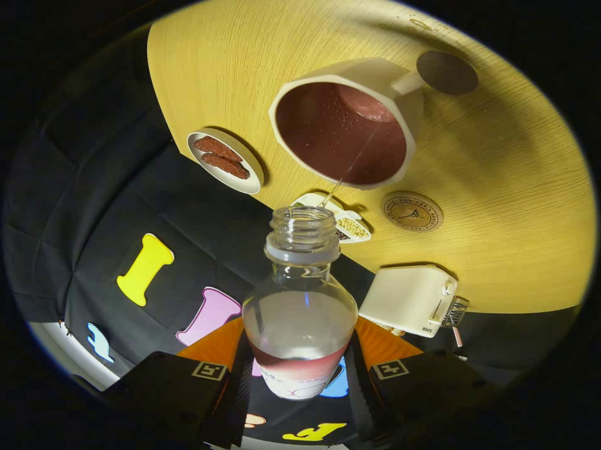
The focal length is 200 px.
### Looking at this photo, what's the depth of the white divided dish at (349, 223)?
Around 15.0 inches.

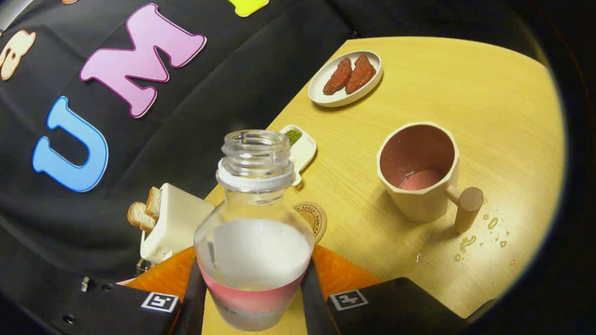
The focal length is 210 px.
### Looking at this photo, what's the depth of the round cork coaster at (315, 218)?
Around 12.8 inches.

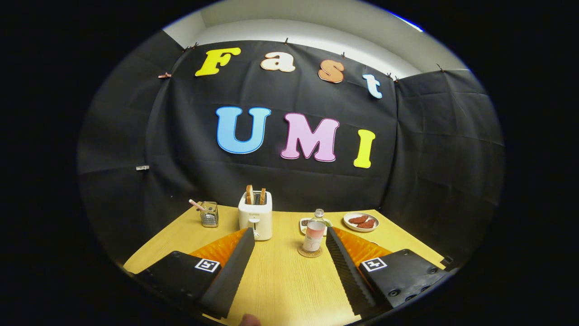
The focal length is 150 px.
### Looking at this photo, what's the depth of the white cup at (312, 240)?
Around 16.9 inches.

